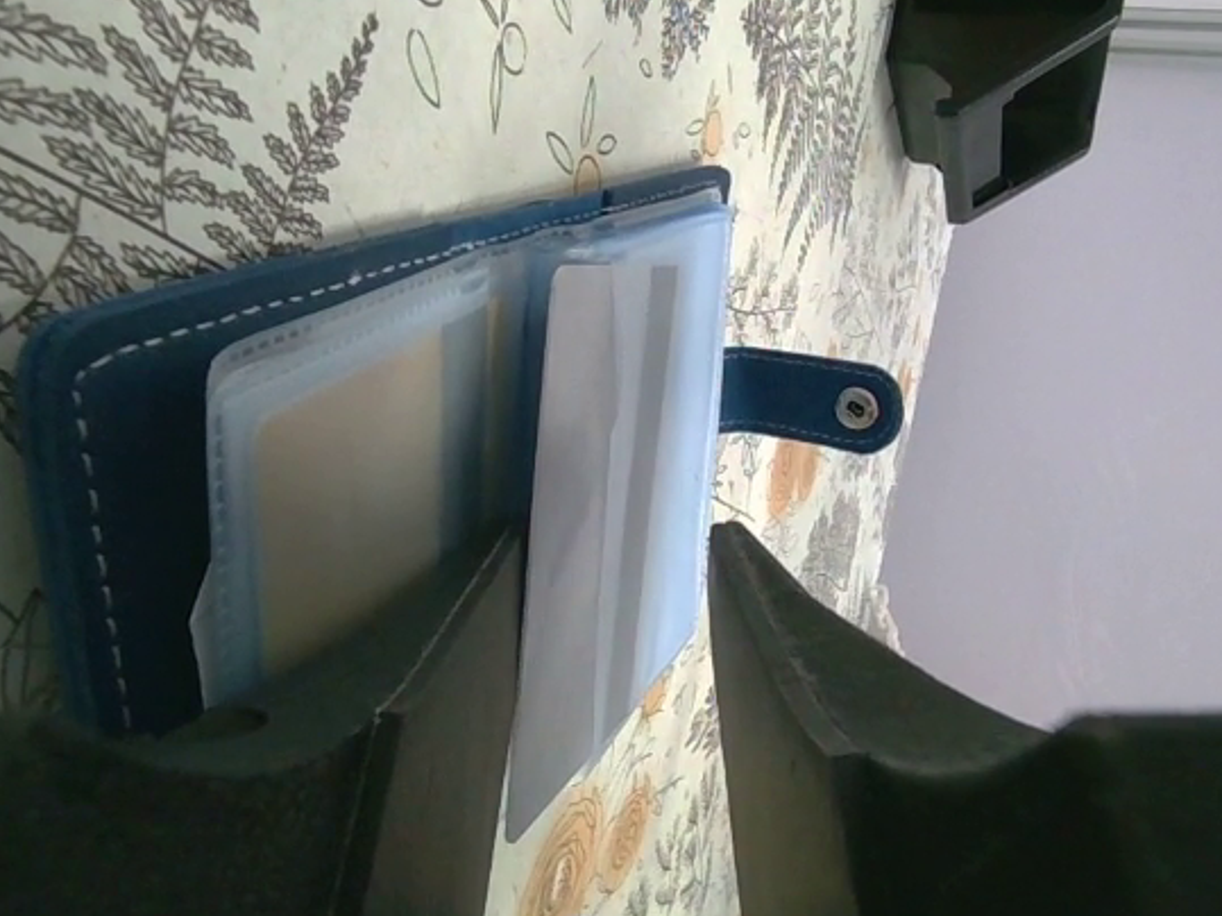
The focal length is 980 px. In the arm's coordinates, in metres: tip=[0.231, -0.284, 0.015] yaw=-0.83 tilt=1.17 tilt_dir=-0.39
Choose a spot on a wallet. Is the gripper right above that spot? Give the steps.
Wallet: at (302, 416)
Spot straight below the gripper: (564, 524)
Error right in the image ≈ -0.045 m
Error up in the image ≈ 0.038 m
Image right, in the arm's axes = (cos(yaw), sin(yaw)) = (cos(-0.83), sin(-0.83)) = (0.675, -0.738)
Image up, in the arm's axes = (-sin(yaw), cos(yaw)) = (0.738, 0.675)
Move = error right × image right + error up × image up = -0.045 × (0.675, -0.738) + 0.038 × (0.738, 0.675) = (-0.002, 0.059) m
New position = tip + move = (0.231, -0.284) + (-0.002, 0.059) = (0.229, -0.225) m
Length of the move = √((-0.002)² + 0.059²) = 0.059 m
Lined up (within 0.02 m)? 0.059 ≥ 0.02, so no
